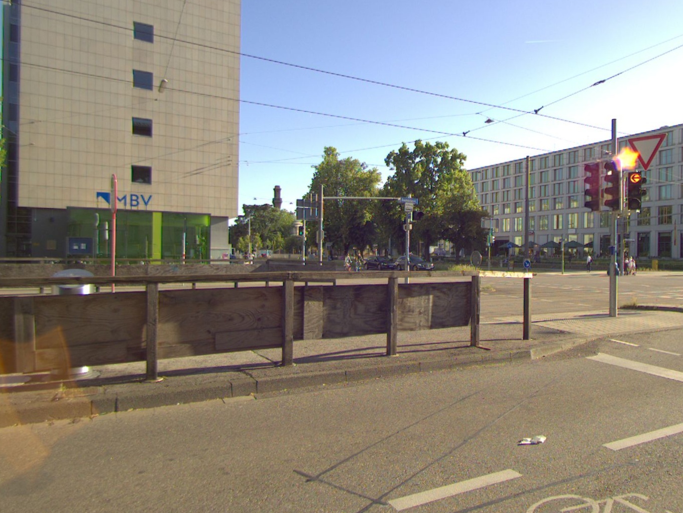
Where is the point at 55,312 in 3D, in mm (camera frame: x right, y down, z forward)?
(-2668, 506, 4954)

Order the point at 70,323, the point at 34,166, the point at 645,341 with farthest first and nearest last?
the point at 34,166
the point at 645,341
the point at 70,323

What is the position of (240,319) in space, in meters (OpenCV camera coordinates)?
(-1.11, 0.68, 5.66)

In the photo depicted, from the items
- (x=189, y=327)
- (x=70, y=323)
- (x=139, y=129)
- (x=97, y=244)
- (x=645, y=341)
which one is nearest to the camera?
(x=70, y=323)

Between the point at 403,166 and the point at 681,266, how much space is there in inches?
2162

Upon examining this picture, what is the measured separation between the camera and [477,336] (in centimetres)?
756

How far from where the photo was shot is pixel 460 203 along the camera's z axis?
58.5m

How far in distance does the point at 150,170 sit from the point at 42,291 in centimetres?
3496

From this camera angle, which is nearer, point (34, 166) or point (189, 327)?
point (189, 327)

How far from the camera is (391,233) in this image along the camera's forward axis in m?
71.9

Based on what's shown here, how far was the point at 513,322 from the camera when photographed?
943 cm

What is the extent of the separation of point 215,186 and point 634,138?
33297 millimetres

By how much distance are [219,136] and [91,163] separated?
8.97 m

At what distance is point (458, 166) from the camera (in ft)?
218

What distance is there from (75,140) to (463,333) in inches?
1382

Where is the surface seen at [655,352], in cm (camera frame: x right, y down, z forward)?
(468, 138, 697)

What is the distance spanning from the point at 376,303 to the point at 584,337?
4.06 m

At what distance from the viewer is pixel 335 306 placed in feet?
20.2

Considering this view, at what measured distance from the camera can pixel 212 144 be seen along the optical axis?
39.3m

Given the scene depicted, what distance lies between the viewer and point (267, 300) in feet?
19.0

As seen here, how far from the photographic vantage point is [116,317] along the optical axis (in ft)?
17.0

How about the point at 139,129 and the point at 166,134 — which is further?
the point at 139,129

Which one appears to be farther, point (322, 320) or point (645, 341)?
point (645, 341)
